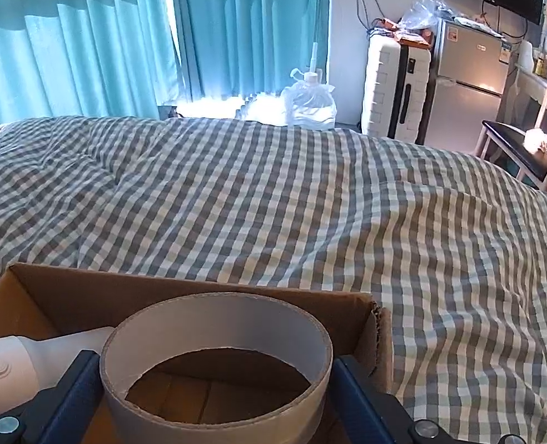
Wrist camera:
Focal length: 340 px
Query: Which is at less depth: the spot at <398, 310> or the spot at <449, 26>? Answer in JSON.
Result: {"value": "spot at <398, 310>"}
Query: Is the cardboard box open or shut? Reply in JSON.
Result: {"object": "cardboard box", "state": "open"}
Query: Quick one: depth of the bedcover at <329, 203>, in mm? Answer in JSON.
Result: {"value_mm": 364}
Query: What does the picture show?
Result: A gripper holds a wide cardboard-coloured ring over an open cardboard box containing a white object, on a bed with a checkered cover, with blue curtains, a white suitcase and a small fridge behind.
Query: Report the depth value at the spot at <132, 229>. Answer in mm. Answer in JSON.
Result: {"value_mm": 328}
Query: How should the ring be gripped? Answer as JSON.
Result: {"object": "ring", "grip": "hold by opposite outer sides", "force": "gentle, to avoid crushing it"}
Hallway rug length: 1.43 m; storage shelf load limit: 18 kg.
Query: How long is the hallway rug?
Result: 1.43 m
